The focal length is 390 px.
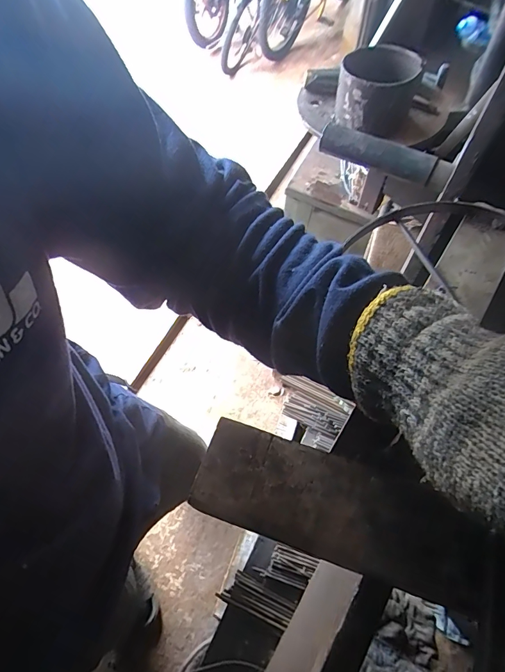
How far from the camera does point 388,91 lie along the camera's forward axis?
1.959 ft

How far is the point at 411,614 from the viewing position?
653mm

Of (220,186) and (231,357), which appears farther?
(231,357)

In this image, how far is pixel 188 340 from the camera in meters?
1.409

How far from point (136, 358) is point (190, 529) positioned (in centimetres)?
63.2

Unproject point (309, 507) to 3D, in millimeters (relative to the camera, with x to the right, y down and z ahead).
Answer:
(29, 87, 199)

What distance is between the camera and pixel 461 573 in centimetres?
18.0

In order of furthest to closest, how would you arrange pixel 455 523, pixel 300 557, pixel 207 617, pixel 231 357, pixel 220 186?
pixel 231 357
pixel 207 617
pixel 300 557
pixel 220 186
pixel 455 523

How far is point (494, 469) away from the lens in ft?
0.390

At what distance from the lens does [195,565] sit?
3.448 ft

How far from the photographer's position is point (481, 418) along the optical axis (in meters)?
0.128

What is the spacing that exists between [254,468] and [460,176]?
40.5cm

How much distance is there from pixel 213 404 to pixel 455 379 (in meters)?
1.182

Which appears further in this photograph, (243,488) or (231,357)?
(231,357)

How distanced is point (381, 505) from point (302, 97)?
2.212ft

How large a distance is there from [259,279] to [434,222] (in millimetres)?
307

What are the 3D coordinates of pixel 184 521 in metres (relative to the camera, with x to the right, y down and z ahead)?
(-0.193, 0.527, 1.110)

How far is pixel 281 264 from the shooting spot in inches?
9.06

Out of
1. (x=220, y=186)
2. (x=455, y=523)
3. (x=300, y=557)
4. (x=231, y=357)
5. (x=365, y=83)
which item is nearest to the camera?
(x=455, y=523)

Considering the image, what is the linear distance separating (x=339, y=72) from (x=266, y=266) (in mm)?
538

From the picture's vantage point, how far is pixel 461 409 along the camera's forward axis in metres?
0.134

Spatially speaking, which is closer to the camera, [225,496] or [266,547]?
[225,496]

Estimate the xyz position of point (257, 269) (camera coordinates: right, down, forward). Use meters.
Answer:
(0.003, -0.039, 0.230)
